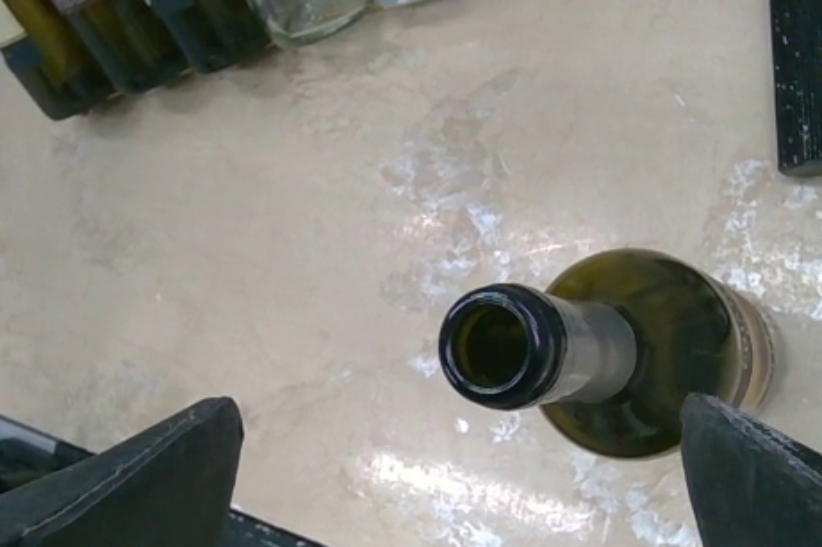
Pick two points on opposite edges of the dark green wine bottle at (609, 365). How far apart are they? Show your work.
Actual size ≈ 6.8 cm
Edge pixels: (580, 263), (636, 456)
Size in pixels = √((636 - 580)² + (456 - 263)²) = 201 px
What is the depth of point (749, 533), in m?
0.114
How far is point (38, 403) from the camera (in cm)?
69.7
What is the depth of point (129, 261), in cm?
65.4
